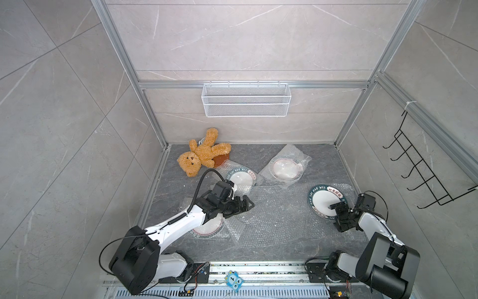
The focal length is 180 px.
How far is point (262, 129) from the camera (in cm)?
118.3
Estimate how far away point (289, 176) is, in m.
1.045
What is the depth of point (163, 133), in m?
1.198
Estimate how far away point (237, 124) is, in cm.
115.4
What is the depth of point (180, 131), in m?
1.193
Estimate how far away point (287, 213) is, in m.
0.911
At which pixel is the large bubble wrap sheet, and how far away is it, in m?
(283, 216), 0.906 m
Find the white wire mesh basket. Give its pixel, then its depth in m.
(224, 102), 0.957 m
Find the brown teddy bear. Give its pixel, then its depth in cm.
(191, 163), 102.3 cm
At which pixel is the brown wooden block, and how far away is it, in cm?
(218, 160), 110.1 cm
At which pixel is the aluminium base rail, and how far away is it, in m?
(278, 280), 0.741 m
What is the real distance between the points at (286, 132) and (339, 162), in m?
0.382
